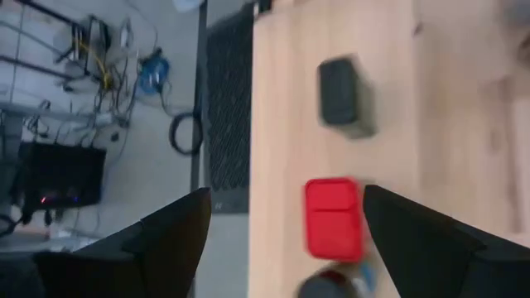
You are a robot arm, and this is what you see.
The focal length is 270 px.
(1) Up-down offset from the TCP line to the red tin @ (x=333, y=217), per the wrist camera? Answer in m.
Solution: Move 0.066m down.
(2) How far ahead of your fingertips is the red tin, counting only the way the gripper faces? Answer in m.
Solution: Roughly 0.086m.
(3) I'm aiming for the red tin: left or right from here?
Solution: Right, I think.
